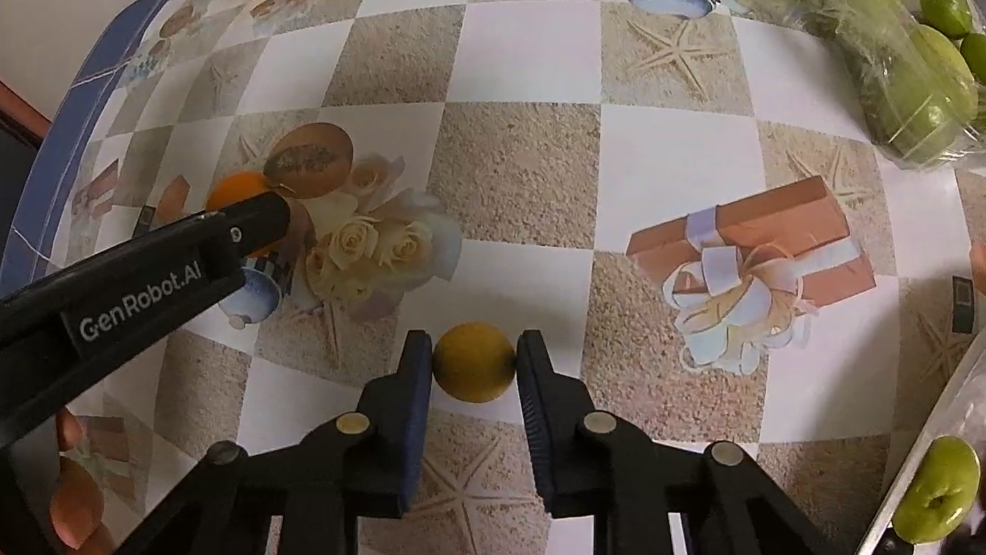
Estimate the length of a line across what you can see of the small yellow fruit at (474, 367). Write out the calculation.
True size ~ 2.5 cm
Edge pixels: (474, 321), (474, 403)
Apparent size = 403 - 321 = 82 px
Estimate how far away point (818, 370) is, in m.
0.105
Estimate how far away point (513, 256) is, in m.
0.148
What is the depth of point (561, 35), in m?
0.175
